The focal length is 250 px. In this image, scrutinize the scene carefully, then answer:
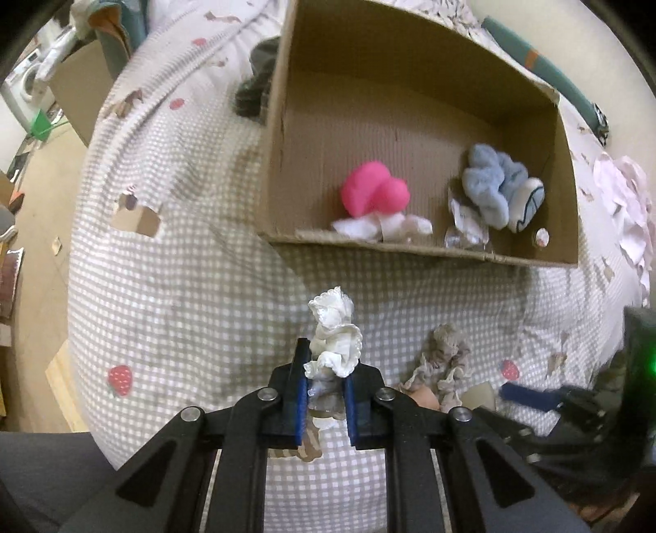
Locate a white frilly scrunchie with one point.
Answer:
(334, 345)

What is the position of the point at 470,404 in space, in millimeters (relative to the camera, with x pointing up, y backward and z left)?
(-103, -165, -119)

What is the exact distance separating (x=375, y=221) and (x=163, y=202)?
0.176 m

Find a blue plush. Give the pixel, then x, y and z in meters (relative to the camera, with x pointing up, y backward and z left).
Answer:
[495,194], at (0.080, -0.190, -0.161)

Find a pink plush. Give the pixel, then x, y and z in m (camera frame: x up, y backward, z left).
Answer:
[375, 193], at (0.063, -0.175, -0.037)

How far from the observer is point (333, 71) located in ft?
0.608

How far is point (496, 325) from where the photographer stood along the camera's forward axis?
196mm

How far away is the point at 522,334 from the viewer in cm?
19.8

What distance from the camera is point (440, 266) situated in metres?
0.188

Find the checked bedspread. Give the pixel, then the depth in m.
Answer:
(185, 287), 0.159 m

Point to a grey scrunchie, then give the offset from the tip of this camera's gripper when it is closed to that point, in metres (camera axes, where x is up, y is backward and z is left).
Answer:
(441, 361), offset (-0.028, -0.040, -0.088)

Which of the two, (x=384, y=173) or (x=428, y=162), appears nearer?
(x=384, y=173)

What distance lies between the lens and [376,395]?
7.6cm

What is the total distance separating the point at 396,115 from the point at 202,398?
0.968 feet

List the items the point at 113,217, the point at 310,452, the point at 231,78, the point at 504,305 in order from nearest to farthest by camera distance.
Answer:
the point at 310,452, the point at 113,217, the point at 504,305, the point at 231,78

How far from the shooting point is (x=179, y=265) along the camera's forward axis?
0.162 metres

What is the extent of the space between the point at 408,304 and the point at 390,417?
0.123 meters

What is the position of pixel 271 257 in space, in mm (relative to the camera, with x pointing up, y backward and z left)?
(15, -175, 38)

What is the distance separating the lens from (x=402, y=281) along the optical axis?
0.596 feet

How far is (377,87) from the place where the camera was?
0.652 ft

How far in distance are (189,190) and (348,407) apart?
0.685 ft

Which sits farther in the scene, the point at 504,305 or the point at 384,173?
the point at 504,305

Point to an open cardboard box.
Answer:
(370, 242)
